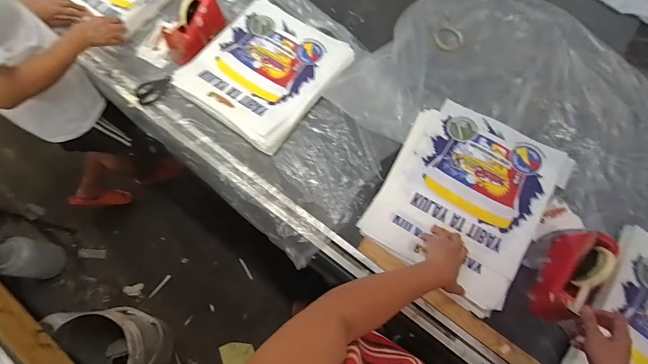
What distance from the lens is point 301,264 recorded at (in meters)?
0.796

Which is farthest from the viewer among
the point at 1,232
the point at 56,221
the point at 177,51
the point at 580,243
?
the point at 56,221

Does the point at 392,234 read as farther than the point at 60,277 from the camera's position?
No

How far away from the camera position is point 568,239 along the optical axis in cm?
71.2

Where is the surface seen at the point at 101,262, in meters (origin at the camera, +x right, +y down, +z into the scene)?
(-1.077, 0.388, 1.595)

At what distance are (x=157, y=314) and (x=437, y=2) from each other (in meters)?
1.652

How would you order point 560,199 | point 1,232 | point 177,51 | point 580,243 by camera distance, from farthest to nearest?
1. point 1,232
2. point 177,51
3. point 560,199
4. point 580,243

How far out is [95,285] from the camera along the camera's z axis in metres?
1.568

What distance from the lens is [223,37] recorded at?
95.6 cm

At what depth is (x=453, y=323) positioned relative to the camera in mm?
691

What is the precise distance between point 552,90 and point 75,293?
2.025 meters

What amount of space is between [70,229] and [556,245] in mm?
1964

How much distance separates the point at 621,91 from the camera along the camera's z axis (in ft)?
2.808

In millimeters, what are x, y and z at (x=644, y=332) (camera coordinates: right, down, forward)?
(647, 303, 664)

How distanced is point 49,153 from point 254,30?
1319 millimetres

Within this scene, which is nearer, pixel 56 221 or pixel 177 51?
pixel 177 51

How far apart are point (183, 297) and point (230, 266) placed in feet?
0.802

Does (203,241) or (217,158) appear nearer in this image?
(217,158)

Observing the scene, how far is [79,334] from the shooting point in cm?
126.6

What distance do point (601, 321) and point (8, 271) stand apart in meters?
1.934

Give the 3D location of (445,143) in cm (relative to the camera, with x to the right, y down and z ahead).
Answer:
(30.8, -9.7, 83.1)

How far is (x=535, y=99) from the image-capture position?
880 mm

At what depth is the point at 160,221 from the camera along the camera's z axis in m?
1.658
